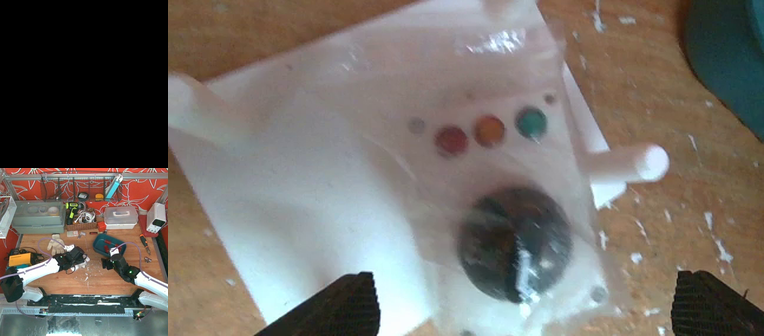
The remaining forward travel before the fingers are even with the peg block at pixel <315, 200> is 3 inches.
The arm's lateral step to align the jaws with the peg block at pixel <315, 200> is 3 inches left.
